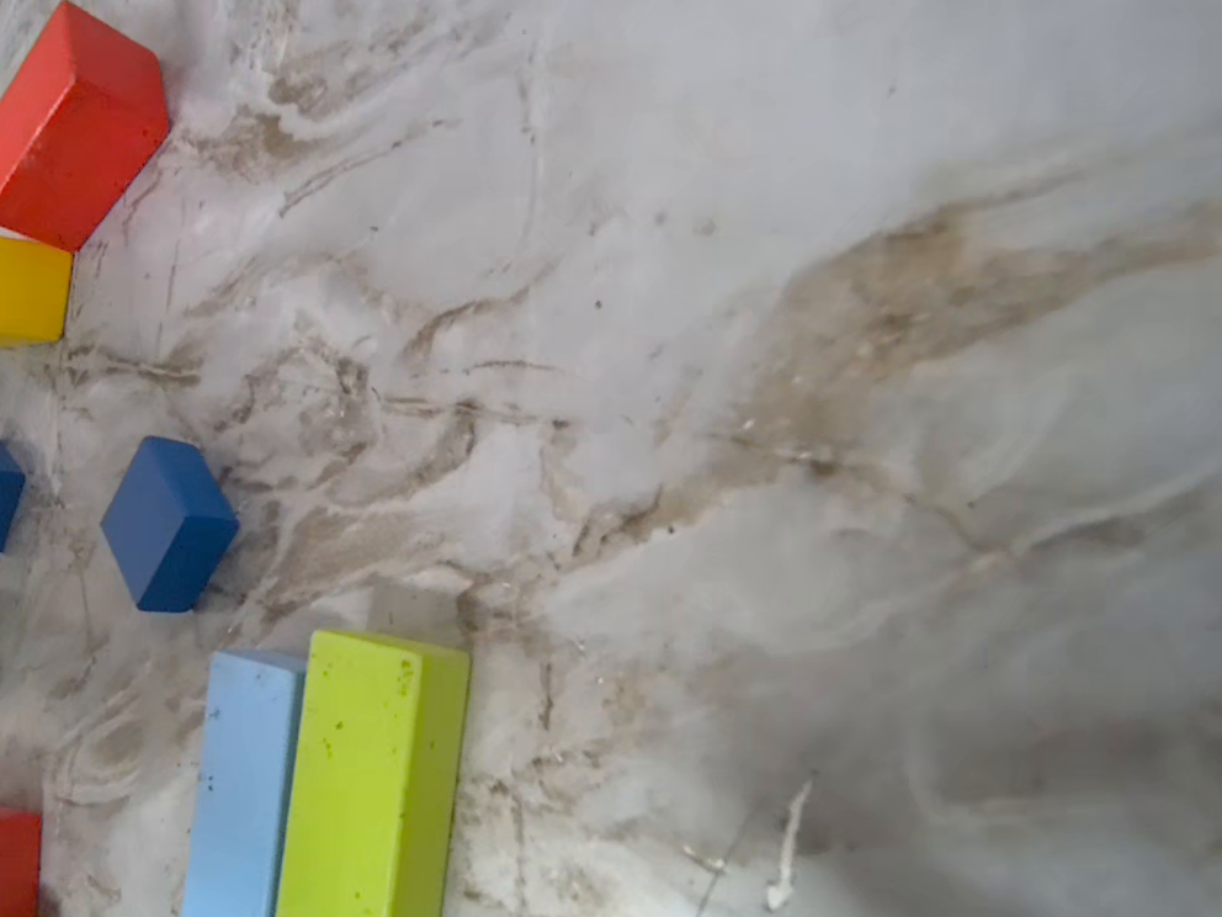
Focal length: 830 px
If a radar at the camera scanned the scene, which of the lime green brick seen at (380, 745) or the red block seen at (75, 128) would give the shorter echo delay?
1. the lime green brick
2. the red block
1
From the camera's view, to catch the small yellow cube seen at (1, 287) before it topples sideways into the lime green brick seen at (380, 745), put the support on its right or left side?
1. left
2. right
2
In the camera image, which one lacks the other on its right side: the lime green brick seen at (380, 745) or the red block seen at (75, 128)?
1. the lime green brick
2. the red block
1
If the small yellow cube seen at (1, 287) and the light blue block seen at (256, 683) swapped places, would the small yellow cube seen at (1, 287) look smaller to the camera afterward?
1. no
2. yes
1
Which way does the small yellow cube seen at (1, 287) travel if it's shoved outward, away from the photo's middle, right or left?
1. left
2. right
1
